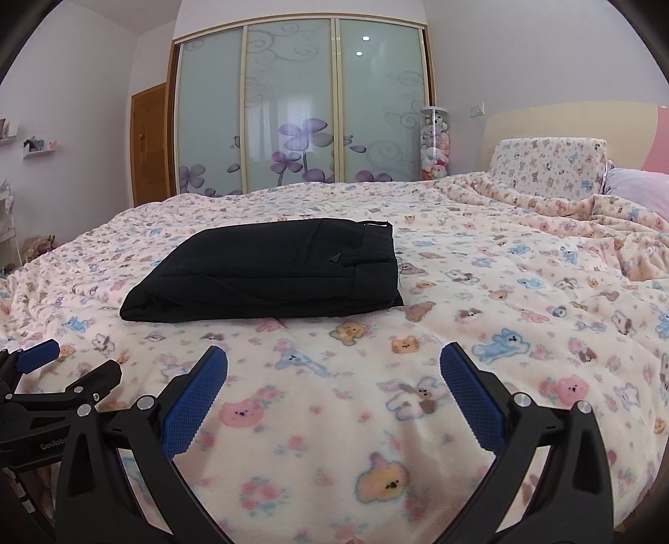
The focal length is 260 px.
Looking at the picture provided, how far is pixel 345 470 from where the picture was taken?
0.308 feet

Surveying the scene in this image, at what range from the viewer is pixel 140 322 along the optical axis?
0.225 metres

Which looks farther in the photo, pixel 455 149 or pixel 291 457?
pixel 455 149

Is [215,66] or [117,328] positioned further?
[215,66]

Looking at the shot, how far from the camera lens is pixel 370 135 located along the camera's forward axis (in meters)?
2.027

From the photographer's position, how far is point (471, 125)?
1.453 metres

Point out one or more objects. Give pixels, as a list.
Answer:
- pillow (547,168)

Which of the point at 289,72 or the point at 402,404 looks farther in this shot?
the point at 289,72

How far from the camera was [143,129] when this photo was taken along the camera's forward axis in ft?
7.108

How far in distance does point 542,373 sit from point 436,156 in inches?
82.42

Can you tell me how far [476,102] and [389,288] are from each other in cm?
188.9

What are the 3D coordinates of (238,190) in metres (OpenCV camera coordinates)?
(-0.875, -0.756, 2.153)

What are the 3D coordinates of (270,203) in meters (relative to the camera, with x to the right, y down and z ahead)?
(-0.272, -0.296, 1.033)

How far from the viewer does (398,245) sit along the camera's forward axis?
42.5 cm

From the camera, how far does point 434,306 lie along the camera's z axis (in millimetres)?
237

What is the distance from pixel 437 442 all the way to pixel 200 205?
3.659 feet

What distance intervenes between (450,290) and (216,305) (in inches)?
9.62

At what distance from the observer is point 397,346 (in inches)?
7.59
